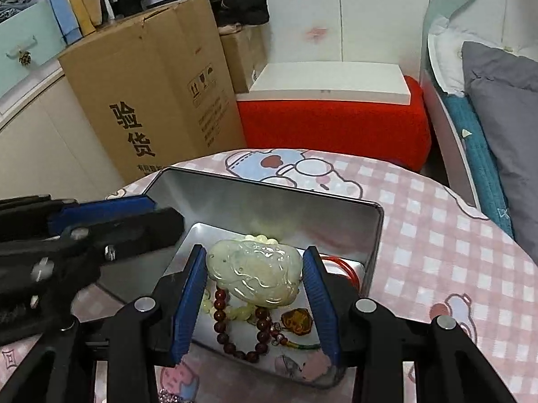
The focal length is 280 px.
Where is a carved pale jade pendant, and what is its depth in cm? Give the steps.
Location: (254, 271)
Edges: (250, 304), (257, 238)
Apparent span = √((257 − 250)² + (304 − 238)²) = 66 px
Actual span ≈ 2.9 cm
Distance from the camera = focal length × actual span ÷ apparent span = 280 × 2.9 ÷ 66 = 12.3 cm
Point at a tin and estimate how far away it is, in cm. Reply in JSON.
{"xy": [277, 206], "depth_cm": 16.5}
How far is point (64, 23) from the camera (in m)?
0.708
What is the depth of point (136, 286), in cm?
16.8
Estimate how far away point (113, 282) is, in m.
0.142
